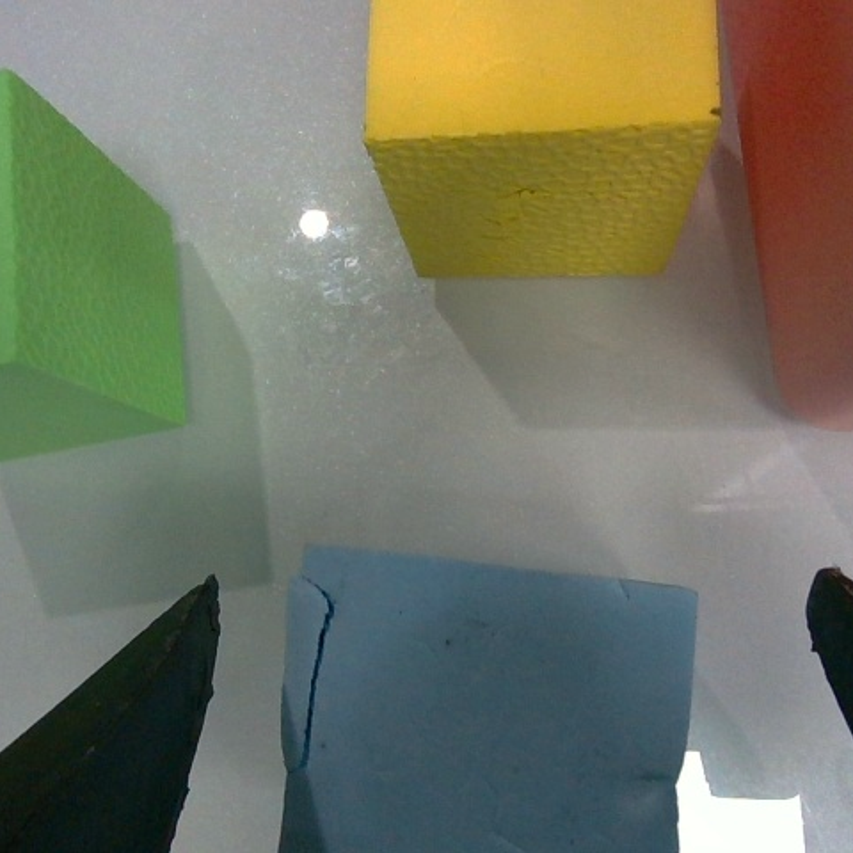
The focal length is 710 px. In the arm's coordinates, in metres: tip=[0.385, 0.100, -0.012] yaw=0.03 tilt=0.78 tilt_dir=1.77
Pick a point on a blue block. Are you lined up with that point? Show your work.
Blue block: pixel (482, 699)
Where the gripper would land if it went straight down: (482, 594)
Error right in the image ≈ 0.000 m
Error up in the image ≈ -0.014 m
Image right, in the arm's axes = (cos(yaw), sin(yaw)) = (cos(0.03), sin(0.03)) = (1.000, 0.030)
Image up, in the arm's axes = (-sin(yaw), cos(yaw)) = (-0.030, 1.000)
Move = error right × image right + error up × image up = 0.000 × (1.000, 0.030) + (-0.014) × (-0.030, 1.000) = (0.000, -0.014) m
Target = tip + move = (0.385, 0.100) + (0.000, -0.014) = (0.385, 0.086) m
Distance to move = √(0.000² + (-0.014)²) = 0.014 m
Lined up (within 0.02 m)? 0.014 < 0.02, so yes
